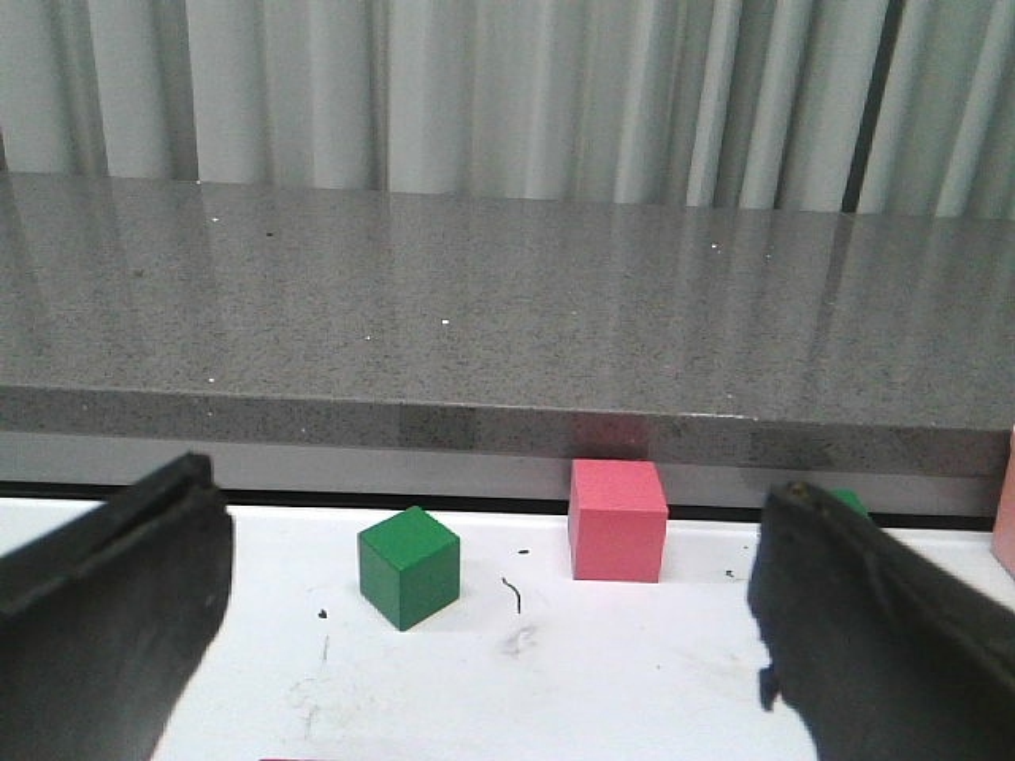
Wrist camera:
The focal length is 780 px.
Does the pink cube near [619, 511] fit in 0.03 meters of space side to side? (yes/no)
no

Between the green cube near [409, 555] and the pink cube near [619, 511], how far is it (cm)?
13.8 centimeters

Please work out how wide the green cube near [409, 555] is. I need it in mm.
74 millimeters

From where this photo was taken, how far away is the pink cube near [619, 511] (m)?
0.511 meters

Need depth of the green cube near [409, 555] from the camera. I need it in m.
0.479 meters

